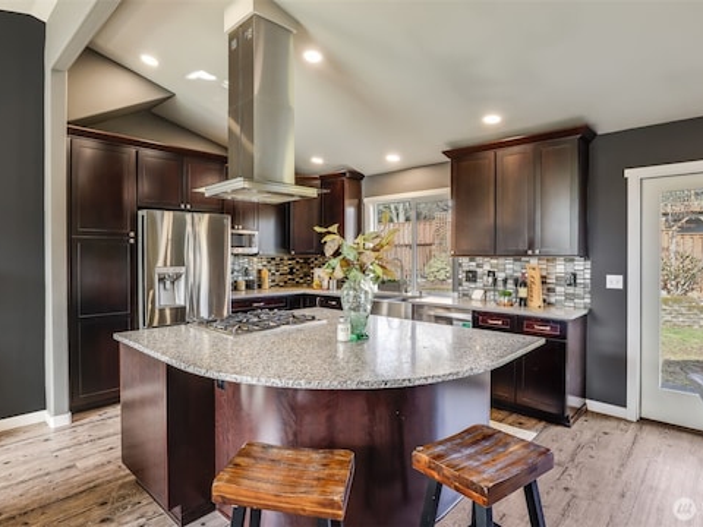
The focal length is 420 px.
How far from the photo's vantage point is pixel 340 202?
17.3ft

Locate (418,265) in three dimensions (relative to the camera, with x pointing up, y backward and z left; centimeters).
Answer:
(-3, -506, -77)

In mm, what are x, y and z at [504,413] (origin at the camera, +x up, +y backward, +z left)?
(-1283, -3727, -1292)

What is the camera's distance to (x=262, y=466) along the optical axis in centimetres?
138

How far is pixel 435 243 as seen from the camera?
490cm

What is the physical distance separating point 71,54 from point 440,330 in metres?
3.31

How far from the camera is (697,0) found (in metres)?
2.33

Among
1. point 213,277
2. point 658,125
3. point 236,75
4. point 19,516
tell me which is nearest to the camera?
point 19,516

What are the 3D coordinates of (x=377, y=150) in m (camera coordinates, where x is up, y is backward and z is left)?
(1.26, -4.71, -0.27)

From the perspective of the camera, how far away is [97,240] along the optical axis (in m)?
3.55

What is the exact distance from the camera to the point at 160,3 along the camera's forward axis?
3.03m

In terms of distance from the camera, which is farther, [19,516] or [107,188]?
[107,188]

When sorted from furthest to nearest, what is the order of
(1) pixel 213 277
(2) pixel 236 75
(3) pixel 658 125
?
(1) pixel 213 277 → (3) pixel 658 125 → (2) pixel 236 75

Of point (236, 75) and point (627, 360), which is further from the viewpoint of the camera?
point (627, 360)

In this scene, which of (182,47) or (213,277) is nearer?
(182,47)

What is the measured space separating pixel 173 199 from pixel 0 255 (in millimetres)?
1501

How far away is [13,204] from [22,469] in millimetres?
1945

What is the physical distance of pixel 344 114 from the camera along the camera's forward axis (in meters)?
4.10

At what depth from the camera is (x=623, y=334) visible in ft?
12.1

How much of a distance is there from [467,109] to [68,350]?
3.91m

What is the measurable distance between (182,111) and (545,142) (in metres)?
3.71

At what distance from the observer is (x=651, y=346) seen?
11.8 ft

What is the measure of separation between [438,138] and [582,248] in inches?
64.4
